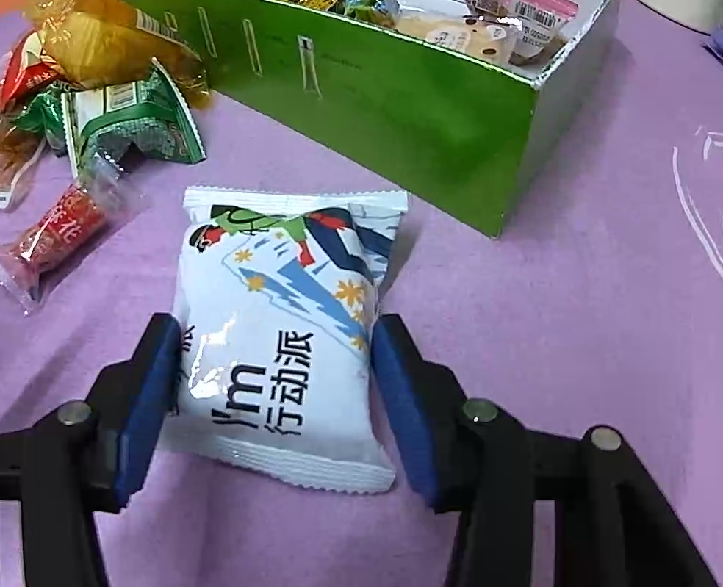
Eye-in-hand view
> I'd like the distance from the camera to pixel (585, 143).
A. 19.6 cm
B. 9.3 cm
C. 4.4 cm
A.
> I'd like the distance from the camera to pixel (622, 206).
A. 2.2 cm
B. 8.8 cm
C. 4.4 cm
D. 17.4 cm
D.
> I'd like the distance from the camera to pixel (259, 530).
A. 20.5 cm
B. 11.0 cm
B.
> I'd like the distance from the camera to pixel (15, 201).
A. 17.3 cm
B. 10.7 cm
A.
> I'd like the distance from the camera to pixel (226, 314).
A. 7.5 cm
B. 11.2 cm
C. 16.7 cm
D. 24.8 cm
B.
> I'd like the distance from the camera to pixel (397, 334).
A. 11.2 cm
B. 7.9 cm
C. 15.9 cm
A.
